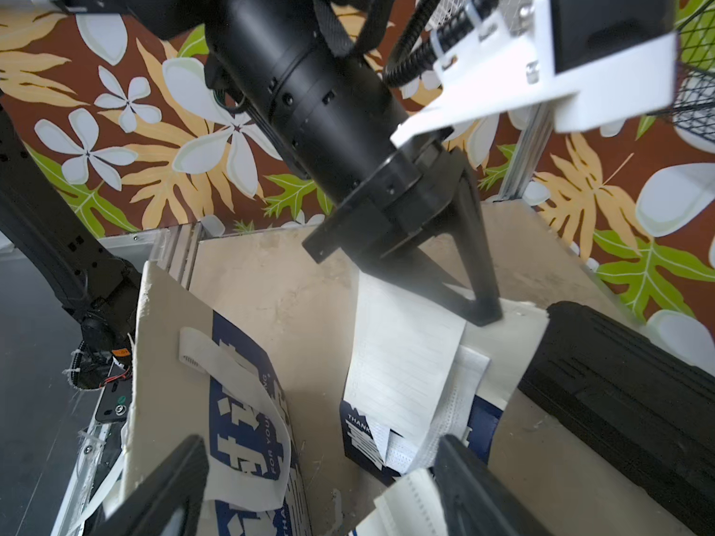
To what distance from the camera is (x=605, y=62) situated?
0.373 ft

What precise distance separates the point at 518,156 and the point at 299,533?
2.504 ft

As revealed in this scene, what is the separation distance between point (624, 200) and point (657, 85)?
1.879 ft

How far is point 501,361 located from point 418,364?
0.051 metres

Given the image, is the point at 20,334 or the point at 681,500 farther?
the point at 20,334

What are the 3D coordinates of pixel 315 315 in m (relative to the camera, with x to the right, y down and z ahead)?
(-0.071, 0.073, 0.520)

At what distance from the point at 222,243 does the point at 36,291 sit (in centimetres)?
34.4

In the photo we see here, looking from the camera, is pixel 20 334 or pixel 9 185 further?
pixel 20 334

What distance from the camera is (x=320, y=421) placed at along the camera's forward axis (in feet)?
1.337

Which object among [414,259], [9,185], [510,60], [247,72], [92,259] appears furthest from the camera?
[92,259]

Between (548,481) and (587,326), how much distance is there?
18.3 cm

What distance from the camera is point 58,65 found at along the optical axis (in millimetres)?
433

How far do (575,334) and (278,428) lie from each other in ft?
1.244

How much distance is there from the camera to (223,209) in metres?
0.667

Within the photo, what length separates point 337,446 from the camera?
38.9cm

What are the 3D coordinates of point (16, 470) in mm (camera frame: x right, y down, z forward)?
(-422, 234, 341)

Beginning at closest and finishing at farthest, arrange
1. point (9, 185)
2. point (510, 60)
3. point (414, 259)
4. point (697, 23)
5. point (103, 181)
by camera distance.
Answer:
1. point (510, 60)
2. point (414, 259)
3. point (9, 185)
4. point (697, 23)
5. point (103, 181)

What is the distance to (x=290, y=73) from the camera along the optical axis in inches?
5.62

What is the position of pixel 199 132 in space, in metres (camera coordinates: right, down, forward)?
(-0.289, -0.230, 0.551)

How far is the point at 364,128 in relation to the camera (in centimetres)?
14.6

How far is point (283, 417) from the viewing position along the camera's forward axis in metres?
0.340

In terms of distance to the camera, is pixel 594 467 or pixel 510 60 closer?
pixel 510 60

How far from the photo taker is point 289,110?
14.8cm
